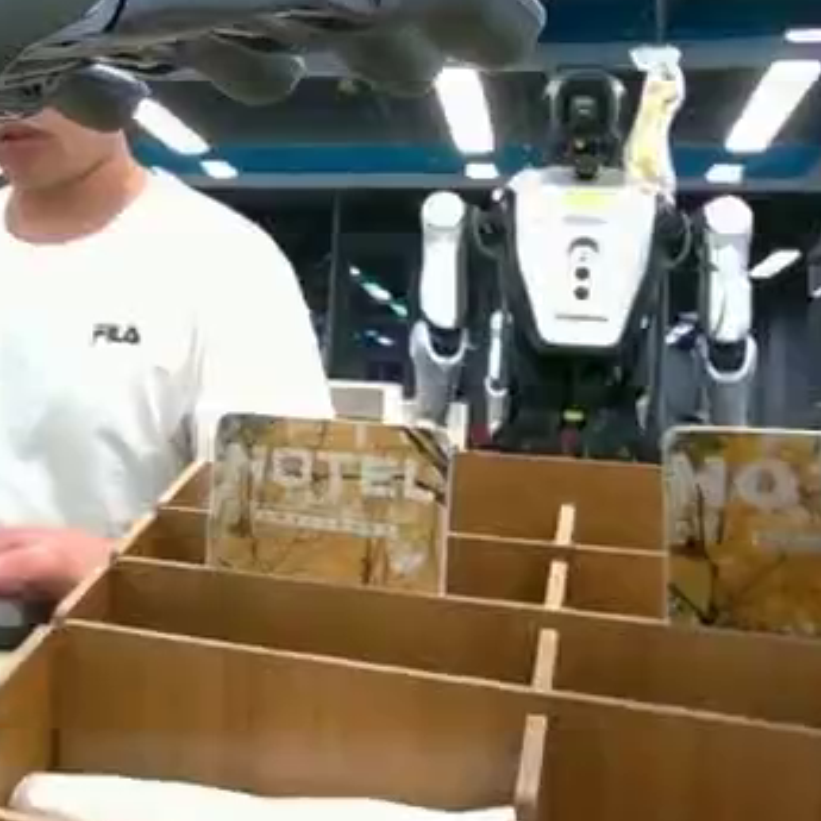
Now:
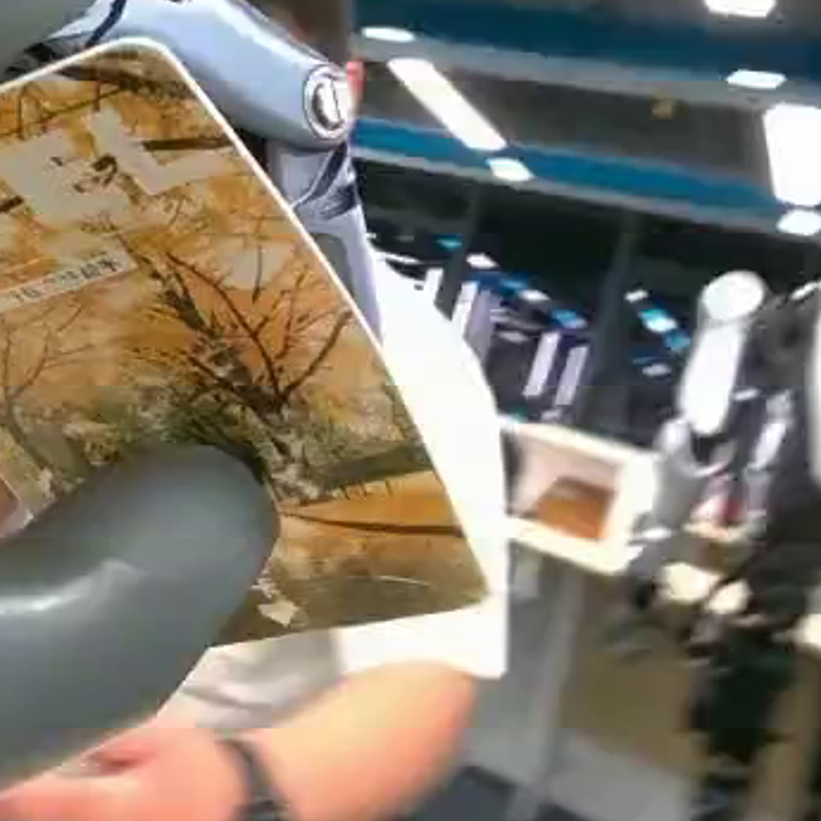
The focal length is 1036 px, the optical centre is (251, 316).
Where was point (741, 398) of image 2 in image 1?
[465, 293]
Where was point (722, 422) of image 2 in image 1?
[455, 315]
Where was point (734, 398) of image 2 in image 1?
[460, 293]
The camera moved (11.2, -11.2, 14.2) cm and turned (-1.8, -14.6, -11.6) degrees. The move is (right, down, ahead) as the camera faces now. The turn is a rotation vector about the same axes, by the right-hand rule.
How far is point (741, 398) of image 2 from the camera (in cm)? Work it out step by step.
Match in image 1: (465, 293)
Lens distortion: small
With the camera's turn undone = (465, 293) rotated by (1.8, 14.6, 11.6) degrees = (764, 333)
Parallax in y = 333 - 398 = -65 px
Pixels from centre = 333 - 316 = 17 px
Depth = (focal length × move down - pixels from centre × move ahead) / parallax = (1036 × (-11.2) - 17 × 14.2) / (-65) = (-11603.2 - 241.4) / (-65) = -11844.6 / (-65) = 182.2 cm
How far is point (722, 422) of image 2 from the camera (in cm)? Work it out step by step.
Match in image 1: (455, 315)
Lens distortion: small
With the camera's turn undone = (455, 315) rotated by (1.8, 14.6, 11.6) degrees = (747, 354)
Parallax in y = 354 - 422 = -68 px
Pixels from centre = 354 - 316 = 38 px
Depth = (focal length × move down - pixels from centre × move ahead) / parallax = (1036 × (-11.2) - 38 × 14.2) / (-68) = (-11603.2 - 539.6) / (-68) = -12142.8 / (-68) = 178.6 cm
